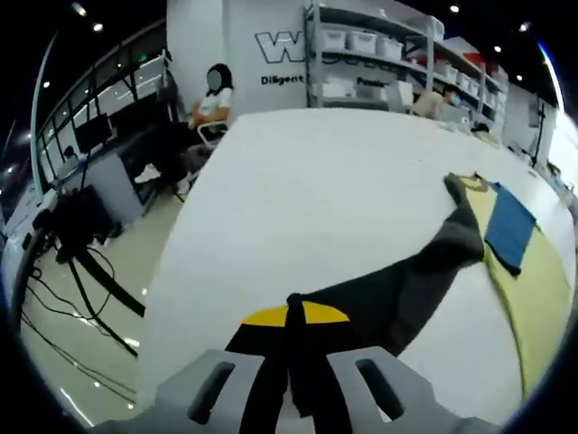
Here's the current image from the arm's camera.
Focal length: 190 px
How far off is the surface at 155,128 from whoever took this picture?
A: 49 cm
B: 83 cm
C: 143 cm
D: 28 cm

C: 143 cm

What is the distance between the camera and the surface at 208,291?
A: 30 cm
B: 15 cm

B: 15 cm

Depth reading at the surface at 226,75?
A: 133 cm
B: 224 cm

A: 133 cm

From where this photo was taken, how far away is the surface at 389,187?
A: 16 cm
B: 27 cm
C: 10 cm

B: 27 cm

